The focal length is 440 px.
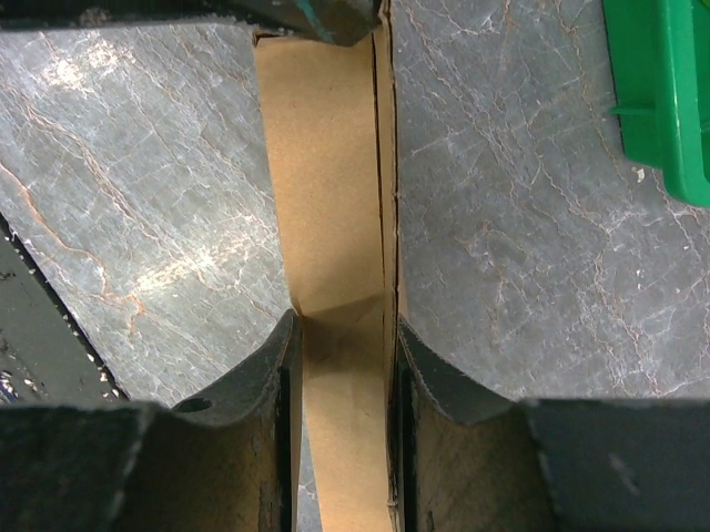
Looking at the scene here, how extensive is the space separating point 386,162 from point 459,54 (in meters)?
0.15

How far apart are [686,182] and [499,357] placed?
0.15 metres

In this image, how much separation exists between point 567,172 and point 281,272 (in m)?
0.18

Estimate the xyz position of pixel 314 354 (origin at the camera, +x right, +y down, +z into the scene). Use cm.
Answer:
(-1.2, 2.7, 13.3)

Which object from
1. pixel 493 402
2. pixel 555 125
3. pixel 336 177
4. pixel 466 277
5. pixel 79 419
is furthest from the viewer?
pixel 466 277

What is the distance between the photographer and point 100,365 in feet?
0.90

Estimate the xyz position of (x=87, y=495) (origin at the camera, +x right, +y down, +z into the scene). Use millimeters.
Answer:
(-19, 16, 30)

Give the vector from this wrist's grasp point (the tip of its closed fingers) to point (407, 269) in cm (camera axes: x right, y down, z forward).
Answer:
(3.6, -1.6, 11.9)

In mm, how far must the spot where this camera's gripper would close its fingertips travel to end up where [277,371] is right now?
58

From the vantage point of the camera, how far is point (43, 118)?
22.3 cm

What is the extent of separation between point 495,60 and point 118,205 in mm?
221

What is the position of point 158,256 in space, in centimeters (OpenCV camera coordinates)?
(-11.4, -0.6, 25.3)

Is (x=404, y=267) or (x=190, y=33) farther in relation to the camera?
(x=404, y=267)

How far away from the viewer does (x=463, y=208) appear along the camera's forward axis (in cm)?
25.7

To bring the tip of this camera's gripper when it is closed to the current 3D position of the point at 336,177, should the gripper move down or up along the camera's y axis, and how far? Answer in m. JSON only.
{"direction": "up", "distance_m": 0.041}

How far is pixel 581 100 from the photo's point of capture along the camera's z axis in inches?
9.47

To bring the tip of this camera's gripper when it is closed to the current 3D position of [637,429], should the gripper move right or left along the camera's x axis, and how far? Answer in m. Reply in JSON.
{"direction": "right", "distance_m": 0.024}

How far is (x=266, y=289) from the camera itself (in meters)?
0.27

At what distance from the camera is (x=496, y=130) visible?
243 mm

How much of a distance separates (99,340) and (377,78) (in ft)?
0.82

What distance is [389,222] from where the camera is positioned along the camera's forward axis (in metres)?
0.12

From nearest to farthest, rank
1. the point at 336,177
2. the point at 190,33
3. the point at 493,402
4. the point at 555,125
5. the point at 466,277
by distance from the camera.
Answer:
the point at 493,402 < the point at 336,177 < the point at 190,33 < the point at 555,125 < the point at 466,277

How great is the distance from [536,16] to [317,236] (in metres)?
0.19

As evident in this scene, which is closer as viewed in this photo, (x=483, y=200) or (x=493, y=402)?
(x=493, y=402)

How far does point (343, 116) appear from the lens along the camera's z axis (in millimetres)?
107

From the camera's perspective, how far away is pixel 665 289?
0.29 meters

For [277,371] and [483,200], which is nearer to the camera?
[277,371]
